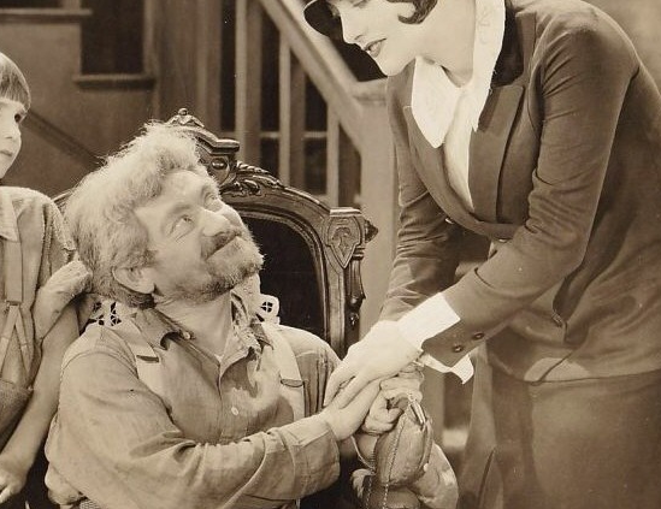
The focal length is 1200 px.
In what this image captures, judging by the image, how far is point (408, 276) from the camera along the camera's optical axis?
7.41 feet

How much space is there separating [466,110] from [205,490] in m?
0.78

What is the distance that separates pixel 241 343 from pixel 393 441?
1.00 ft

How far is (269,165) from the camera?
2.80m

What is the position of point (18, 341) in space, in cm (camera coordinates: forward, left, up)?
(208, 55, -15)

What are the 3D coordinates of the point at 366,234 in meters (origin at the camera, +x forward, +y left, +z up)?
(2.40, -0.07, 0.04)

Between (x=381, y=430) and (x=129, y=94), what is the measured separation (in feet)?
3.09

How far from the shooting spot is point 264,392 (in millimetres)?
2062

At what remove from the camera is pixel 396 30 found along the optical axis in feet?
6.61

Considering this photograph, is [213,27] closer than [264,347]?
No

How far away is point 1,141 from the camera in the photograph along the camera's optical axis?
2052 mm

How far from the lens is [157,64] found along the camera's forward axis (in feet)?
8.22

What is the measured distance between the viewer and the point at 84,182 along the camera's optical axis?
2057mm

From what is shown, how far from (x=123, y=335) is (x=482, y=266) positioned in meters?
0.62

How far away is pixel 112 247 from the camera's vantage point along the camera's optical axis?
6.47ft

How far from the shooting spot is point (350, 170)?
2.75m

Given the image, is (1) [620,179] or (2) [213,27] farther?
(2) [213,27]

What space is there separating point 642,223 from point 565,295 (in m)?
0.19

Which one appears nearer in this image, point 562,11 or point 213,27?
point 562,11

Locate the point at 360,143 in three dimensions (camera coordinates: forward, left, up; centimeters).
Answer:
(260, -6, 24)

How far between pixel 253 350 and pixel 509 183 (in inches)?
20.8
